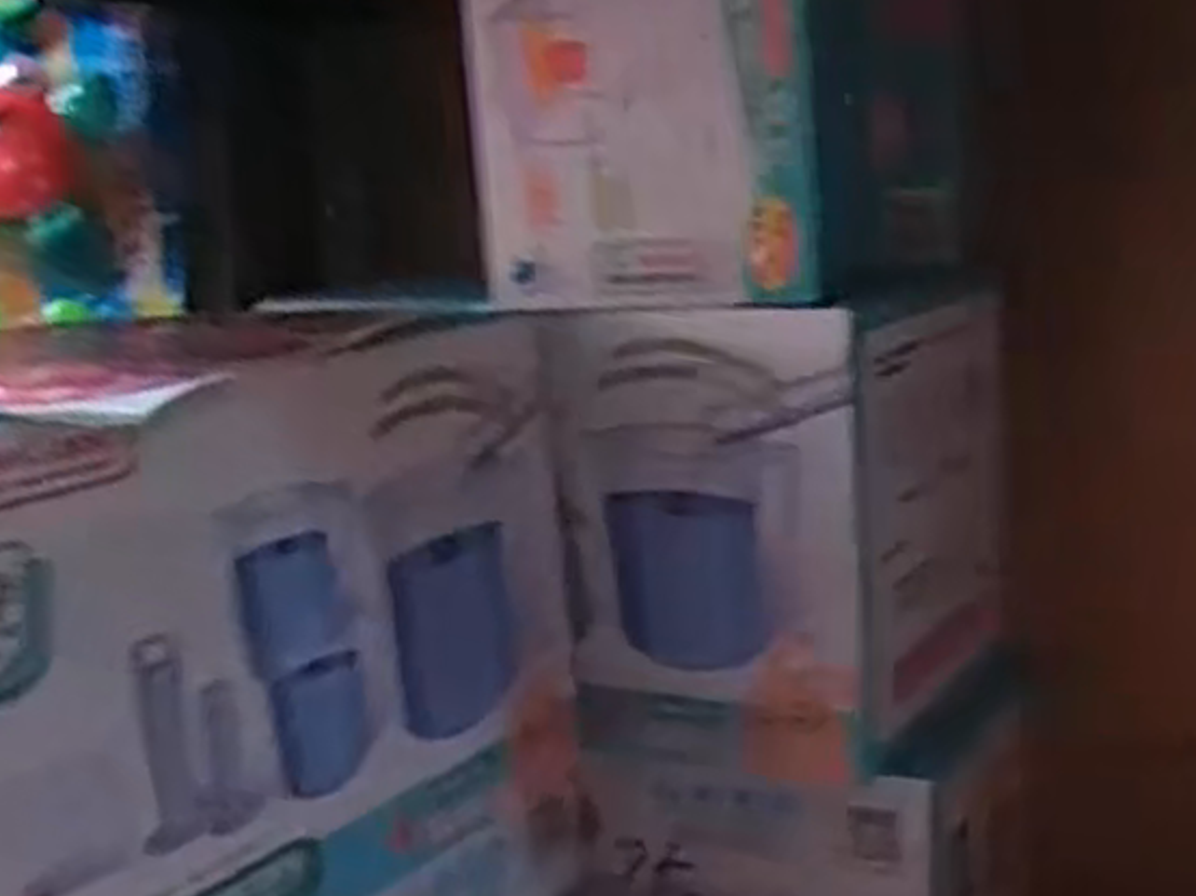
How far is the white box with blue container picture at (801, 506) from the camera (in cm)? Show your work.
Opposite edges: (773, 307), (773, 779)
Physical size ≈ 16.6 cm
Size in the image = 779 - 307 = 472 px
Focal length ≈ 1580 px
Depth = focal length · physical size / size in the image = 1580 · 16.6 / 472 = 55.6 cm
